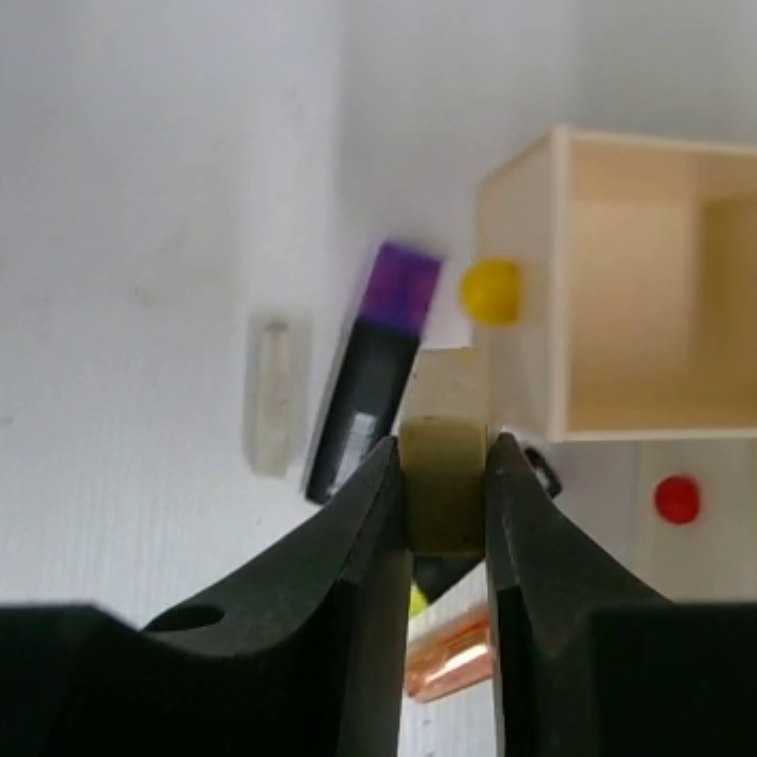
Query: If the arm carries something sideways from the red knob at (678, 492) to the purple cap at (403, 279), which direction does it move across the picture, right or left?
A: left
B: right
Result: A
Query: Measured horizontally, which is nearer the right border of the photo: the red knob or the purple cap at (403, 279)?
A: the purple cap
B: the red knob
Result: B
